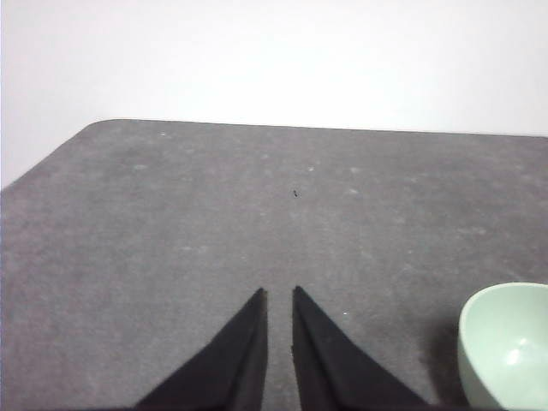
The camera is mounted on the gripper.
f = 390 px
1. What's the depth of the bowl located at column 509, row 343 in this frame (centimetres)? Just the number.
26.7
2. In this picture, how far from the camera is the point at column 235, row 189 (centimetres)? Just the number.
48.9
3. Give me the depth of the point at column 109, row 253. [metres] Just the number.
0.360
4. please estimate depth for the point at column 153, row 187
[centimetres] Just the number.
48.2
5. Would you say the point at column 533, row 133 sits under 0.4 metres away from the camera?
no
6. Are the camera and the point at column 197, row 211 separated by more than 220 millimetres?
yes
